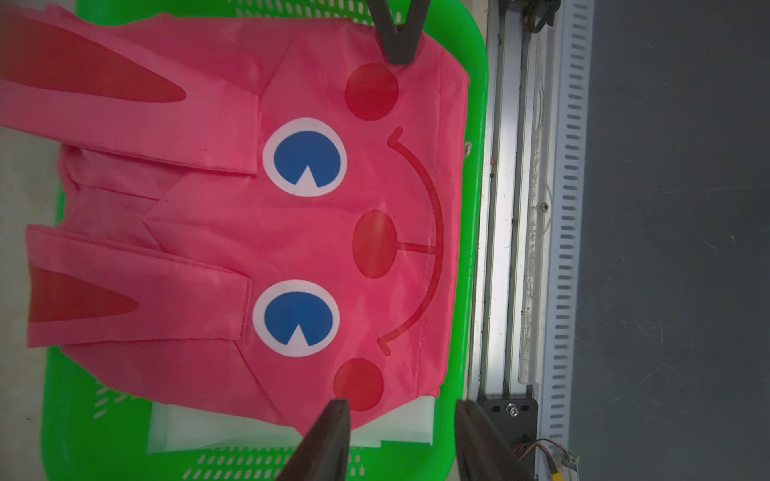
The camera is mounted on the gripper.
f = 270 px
For this image, determine the depth of the cloth at pixel <244, 267>. Use cm. Tell me briefly. -> About 17.3 cm from the camera.
Lateral offset direction of the cloth at pixel <244, 267> relative to the TCP: left or right? Answer in a sentence. -> The answer is left.
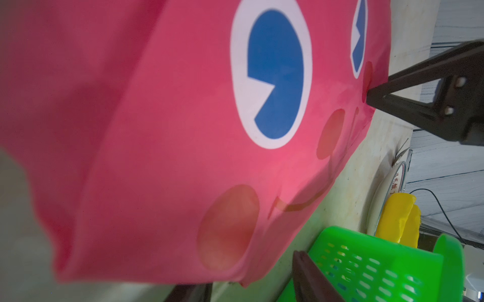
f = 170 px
For this image, determine the depth of the basket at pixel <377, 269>. Use cm. Tell me briefly. -> About 13.5 cm from the camera.
Lateral offset direction of the basket relative to the TCP: left or right? Answer in a sentence. -> The answer is right.
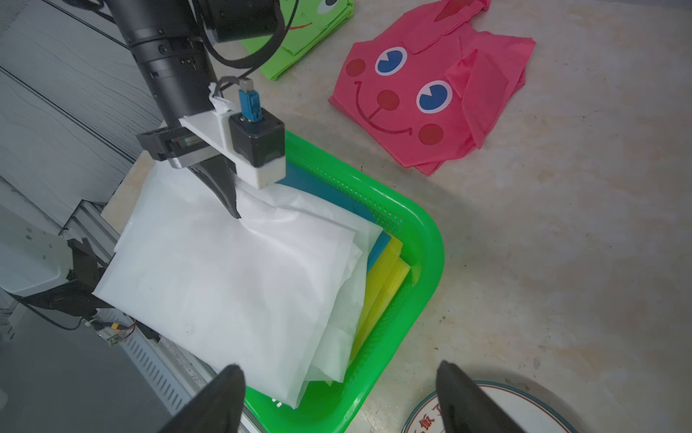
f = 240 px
For this image, determine the depth of the green basket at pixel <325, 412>. Use cm. Tell me briefly. -> About 24.8 cm from the camera.
Lateral offset direction of the green basket relative to the TCP: left or right? Answer in a sentence. -> The answer is left.
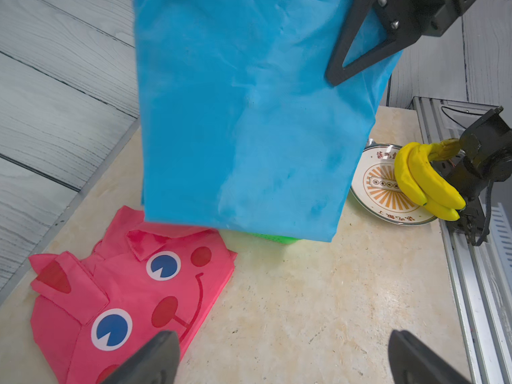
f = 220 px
For this image, determine the depth of the cloth at pixel <146, 285>. Use cm. Tell me briefly. -> About 34.2 cm from the camera.
Lateral offset direction of the cloth at pixel <146, 285> relative to the TCP: left or right? Answer in a sentence. -> The answer is left.
